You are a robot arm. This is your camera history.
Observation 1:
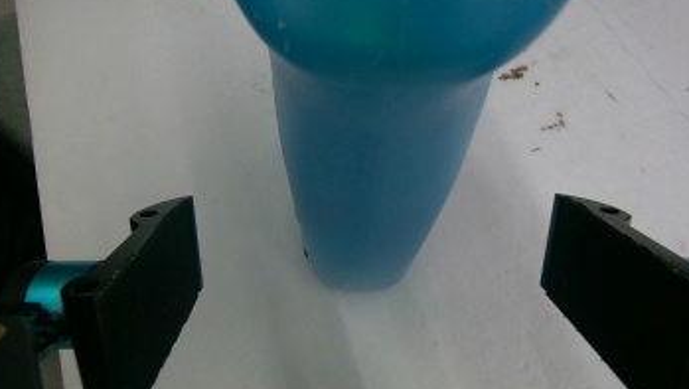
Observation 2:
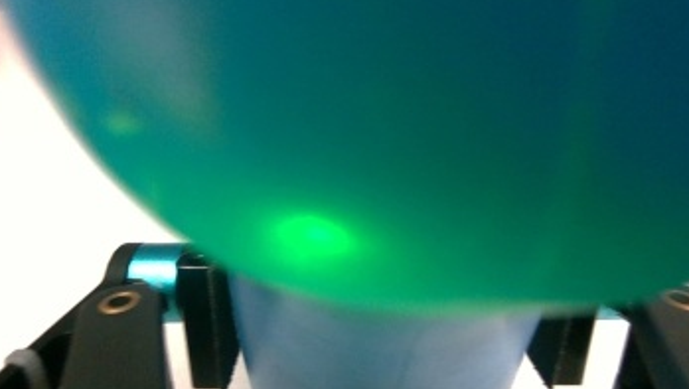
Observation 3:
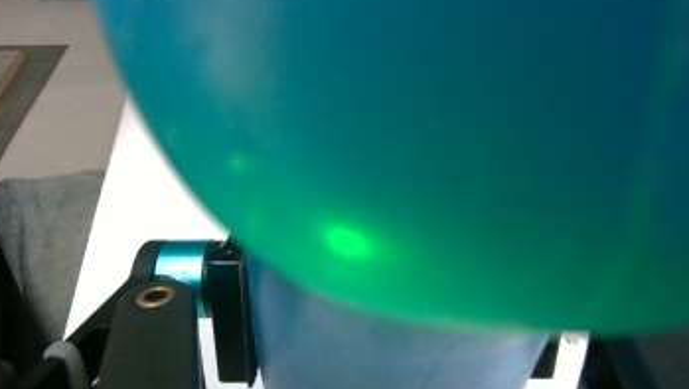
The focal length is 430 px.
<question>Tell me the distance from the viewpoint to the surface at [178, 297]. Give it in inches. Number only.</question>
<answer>2.8</answer>
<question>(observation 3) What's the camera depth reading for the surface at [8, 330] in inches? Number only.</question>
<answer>11.4</answer>
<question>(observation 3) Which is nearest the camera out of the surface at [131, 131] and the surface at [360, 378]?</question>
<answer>surface at [360, 378]</answer>
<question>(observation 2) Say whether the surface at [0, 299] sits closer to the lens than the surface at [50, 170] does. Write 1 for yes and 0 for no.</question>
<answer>1</answer>
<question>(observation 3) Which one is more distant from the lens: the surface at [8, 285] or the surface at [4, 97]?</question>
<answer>surface at [4, 97]</answer>
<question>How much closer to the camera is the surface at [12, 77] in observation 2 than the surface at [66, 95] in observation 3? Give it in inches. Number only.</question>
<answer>47.0</answer>
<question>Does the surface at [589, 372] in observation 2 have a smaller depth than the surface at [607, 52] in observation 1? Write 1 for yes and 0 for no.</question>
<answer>1</answer>
